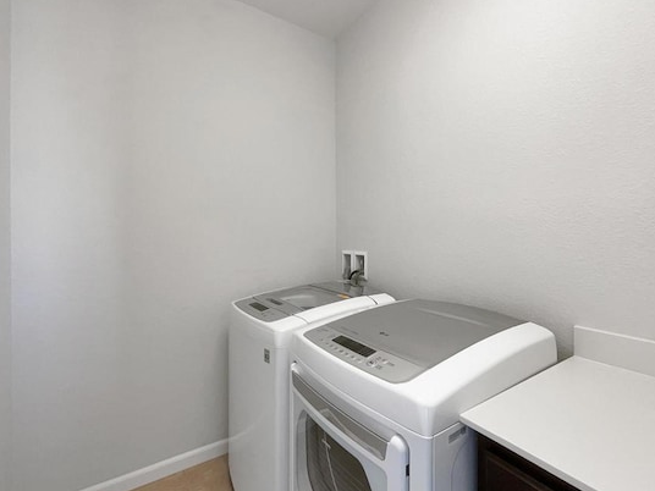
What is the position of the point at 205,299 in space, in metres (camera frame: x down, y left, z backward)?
(0.29, 0.64, -1.70)

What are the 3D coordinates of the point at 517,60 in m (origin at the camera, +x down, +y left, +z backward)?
(-0.66, -0.68, -1.05)

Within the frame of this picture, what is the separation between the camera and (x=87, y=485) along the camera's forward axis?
147cm

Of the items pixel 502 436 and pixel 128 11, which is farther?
pixel 128 11

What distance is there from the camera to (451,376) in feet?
2.15

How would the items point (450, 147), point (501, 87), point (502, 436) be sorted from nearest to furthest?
point (502, 436) < point (501, 87) < point (450, 147)

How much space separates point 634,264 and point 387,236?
102 cm

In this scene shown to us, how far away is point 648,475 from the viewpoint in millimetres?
449

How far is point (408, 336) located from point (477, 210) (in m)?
0.64

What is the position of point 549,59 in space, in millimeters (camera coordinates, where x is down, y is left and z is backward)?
(-613, -733, -956)

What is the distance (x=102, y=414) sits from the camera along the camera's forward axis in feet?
4.92

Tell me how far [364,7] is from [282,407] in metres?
2.07

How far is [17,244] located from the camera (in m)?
1.34

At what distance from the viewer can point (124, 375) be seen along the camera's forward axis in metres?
1.54

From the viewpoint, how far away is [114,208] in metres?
1.49

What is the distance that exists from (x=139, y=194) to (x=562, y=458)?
5.81 ft

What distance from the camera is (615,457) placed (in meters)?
0.49

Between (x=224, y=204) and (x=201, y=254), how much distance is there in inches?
11.7

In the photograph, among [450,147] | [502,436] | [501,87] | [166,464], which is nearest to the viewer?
[502,436]

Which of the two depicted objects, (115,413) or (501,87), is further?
(115,413)

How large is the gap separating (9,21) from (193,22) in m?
0.70

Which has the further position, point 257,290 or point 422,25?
point 257,290

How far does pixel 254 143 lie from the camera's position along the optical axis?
181cm
